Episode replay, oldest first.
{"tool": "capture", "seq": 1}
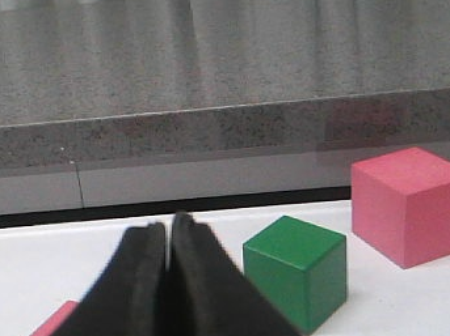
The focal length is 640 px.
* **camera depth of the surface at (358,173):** 19.5 inches
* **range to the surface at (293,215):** 22.0 inches
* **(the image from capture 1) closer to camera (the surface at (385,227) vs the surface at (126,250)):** the surface at (126,250)
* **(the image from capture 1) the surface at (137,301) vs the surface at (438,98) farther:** the surface at (438,98)
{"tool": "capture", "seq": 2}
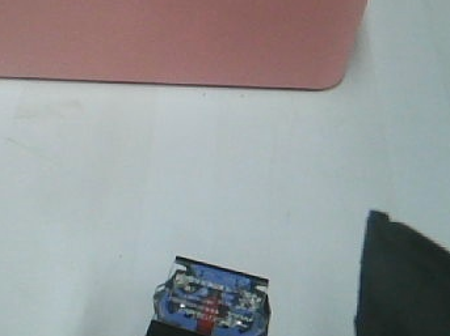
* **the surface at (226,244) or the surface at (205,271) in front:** the surface at (205,271)
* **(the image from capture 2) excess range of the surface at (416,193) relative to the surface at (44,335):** 1.4 inches
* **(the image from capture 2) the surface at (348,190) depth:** 10.7 inches
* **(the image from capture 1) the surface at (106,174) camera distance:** 22.0 inches
